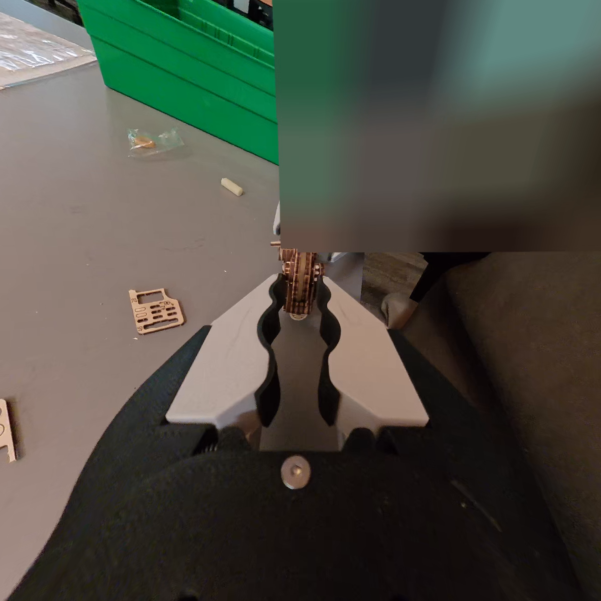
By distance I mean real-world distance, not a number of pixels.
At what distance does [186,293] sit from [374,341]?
0.519ft

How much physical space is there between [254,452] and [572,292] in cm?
18.8

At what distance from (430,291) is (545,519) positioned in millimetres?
204

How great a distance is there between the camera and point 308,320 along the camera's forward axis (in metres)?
0.217

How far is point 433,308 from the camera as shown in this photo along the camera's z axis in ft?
0.842

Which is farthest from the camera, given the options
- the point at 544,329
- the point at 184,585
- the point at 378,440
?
the point at 544,329

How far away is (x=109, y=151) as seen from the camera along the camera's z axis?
0.267m

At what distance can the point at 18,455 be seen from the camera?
118mm

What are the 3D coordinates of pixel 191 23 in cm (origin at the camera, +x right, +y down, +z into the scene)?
(-17.9, -45.4, 41.3)

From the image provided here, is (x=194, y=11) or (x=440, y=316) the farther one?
(x=194, y=11)

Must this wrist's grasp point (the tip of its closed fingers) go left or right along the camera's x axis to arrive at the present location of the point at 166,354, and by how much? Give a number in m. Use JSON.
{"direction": "left", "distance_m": 0.087}

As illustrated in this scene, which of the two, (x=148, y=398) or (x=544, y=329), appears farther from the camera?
(x=544, y=329)

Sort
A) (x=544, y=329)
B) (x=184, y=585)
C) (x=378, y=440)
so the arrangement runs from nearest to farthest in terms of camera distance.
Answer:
1. (x=184, y=585)
2. (x=378, y=440)
3. (x=544, y=329)

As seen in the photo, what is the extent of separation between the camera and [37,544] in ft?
0.343

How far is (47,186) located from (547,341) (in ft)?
1.240

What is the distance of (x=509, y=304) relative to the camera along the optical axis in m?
0.167

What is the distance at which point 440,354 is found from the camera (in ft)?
0.687

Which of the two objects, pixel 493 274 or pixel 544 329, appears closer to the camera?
pixel 544 329

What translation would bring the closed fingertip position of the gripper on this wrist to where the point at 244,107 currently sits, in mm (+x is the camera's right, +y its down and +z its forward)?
(-70, -226, 161)

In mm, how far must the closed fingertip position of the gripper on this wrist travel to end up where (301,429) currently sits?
99

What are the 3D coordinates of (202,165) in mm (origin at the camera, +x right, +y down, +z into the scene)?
(-118, -163, 305)

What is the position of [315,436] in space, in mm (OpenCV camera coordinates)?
(10, 88, 163)

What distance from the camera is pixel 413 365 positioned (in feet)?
0.259

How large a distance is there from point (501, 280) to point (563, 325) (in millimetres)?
54

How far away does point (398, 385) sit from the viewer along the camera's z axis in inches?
2.85

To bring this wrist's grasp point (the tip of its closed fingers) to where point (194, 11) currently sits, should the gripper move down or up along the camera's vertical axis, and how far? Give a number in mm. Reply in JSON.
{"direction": "up", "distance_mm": 449}

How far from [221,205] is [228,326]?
0.716 feet
